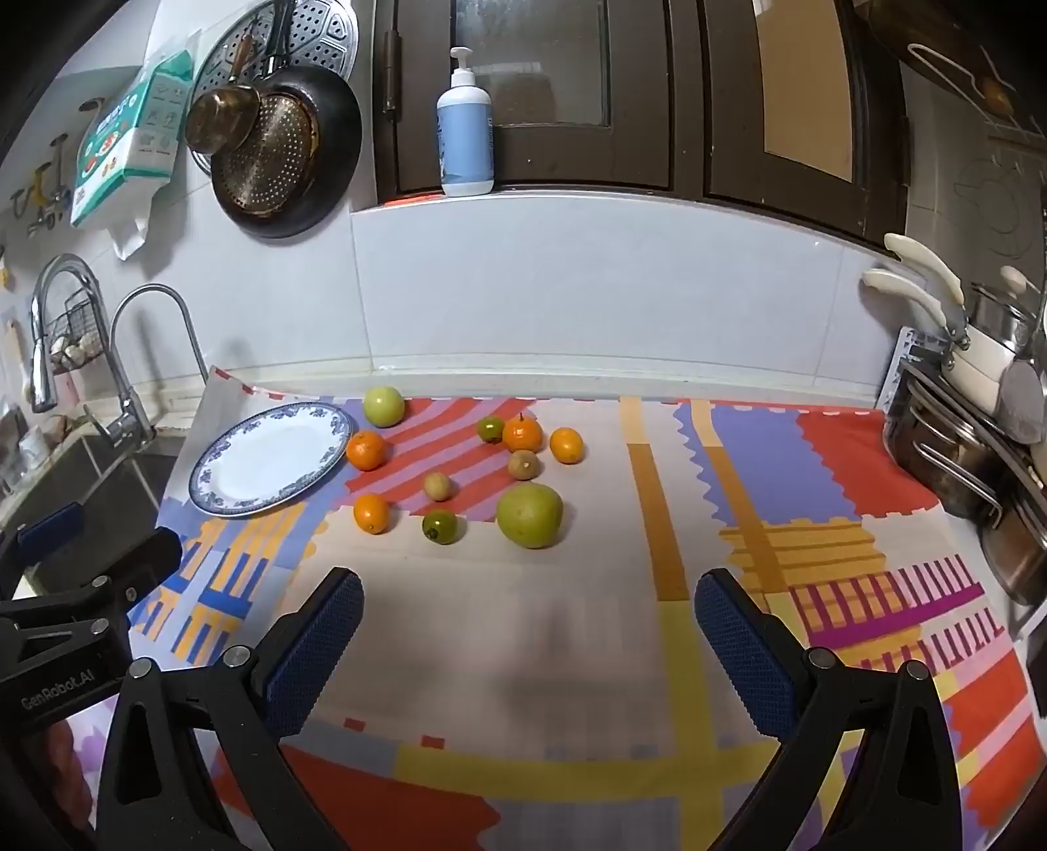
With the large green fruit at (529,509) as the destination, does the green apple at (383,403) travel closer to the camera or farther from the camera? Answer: closer
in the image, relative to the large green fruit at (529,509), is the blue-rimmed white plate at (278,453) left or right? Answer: left
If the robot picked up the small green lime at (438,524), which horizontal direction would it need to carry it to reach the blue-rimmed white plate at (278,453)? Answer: left
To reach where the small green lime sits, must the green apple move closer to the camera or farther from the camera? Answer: closer
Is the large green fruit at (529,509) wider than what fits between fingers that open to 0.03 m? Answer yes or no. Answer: yes
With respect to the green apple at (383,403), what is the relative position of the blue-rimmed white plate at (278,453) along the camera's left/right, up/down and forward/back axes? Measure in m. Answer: left 0.130 m, down 0.056 m and back 0.024 m
